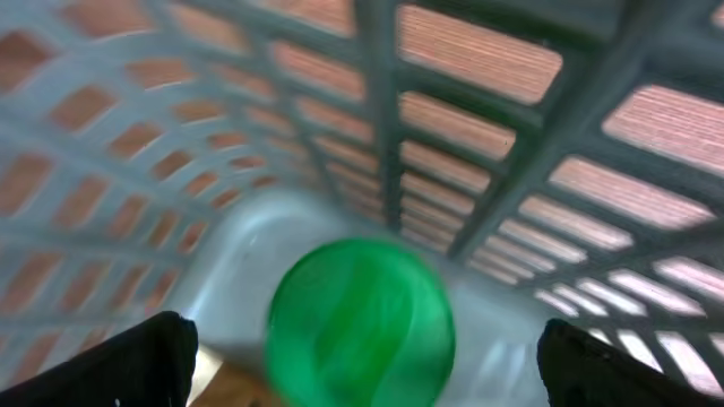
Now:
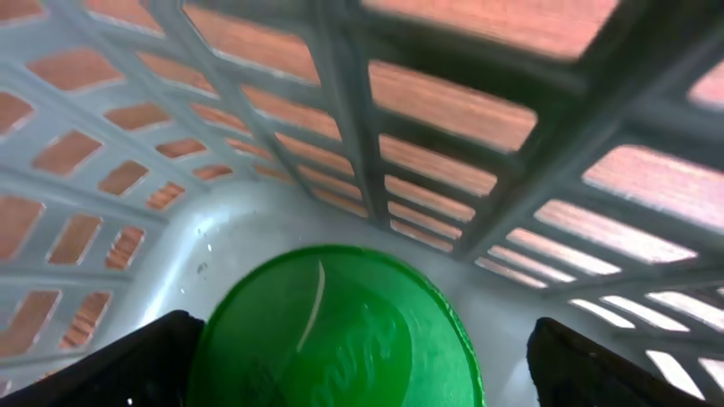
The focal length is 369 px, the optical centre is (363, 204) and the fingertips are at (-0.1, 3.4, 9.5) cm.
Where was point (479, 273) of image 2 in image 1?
[472, 273]
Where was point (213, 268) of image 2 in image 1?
[256, 257]
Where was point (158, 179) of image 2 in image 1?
[222, 182]
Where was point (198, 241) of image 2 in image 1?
[245, 235]
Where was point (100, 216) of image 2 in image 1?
[179, 210]
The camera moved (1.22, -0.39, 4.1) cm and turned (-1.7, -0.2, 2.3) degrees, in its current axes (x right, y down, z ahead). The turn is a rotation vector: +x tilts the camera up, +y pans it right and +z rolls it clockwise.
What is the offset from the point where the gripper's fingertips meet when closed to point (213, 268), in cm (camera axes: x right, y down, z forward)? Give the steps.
In image 1: (256, 257)
Lens distortion: small
Without the rotation = (256, 257) rotated by (1.7, 0.2, -2.3) degrees = (260, 250)
Shift in x = 260 − 213 = 47 px
Pixels from centre = 260 − 363 = -103 px
Depth = (focal length × move right − pixels from centre × move ahead) / shift = (369 × 1.22 − (-103) × 4.1) / 47 = (450.18 − (-422.3)) / 47 = 872.48 / 47 = 18.6 cm
Right of the camera = (x − centre x) × depth / focal length = (213 − 363) × 18.6 / 369 = -7.6 cm
Down from the camera = (y − centre y) × depth / focal length = (268 − 204) × 18.6 / 369 = 3.2 cm
Offset = (right, down, depth) − fingertips = (-7.6, 3.2, 18.6) − (-0.1, 3.4, 9.5) = (-7.5, -0.2, 9.1) cm
Between the fingers? no
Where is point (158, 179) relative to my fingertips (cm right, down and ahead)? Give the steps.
In image 1: (222, 182)
Lens distortion: small
Without the rotation = (222, 182) rotated by (1.7, 0.2, -2.3) degrees = (222, 177)
Shift in x = 222 − 158 = 64 px
Pixels from centre = 222 − 363 = -141 px
Depth = (focal length × move right − pixels from centre × move ahead) / shift = (369 × 1.22 − (-141) × 4.1) / 64 = (450.18 − (-578.1)) / 64 = 1028.28 / 64 = 16.1 cm
Right of the camera = (x − centre x) × depth / focal length = (158 − 363) × 16.1 / 369 = -8.9 cm
Down from the camera = (y − centre y) × depth / focal length = (179 − 204) × 16.1 / 369 = -1.1 cm
Offset = (right, down, depth) − fingertips = (-8.9, -1.1, 16.1) − (-0.1, 3.4, 9.5) = (-8.8, -4.5, 6.6) cm
Between the fingers? no
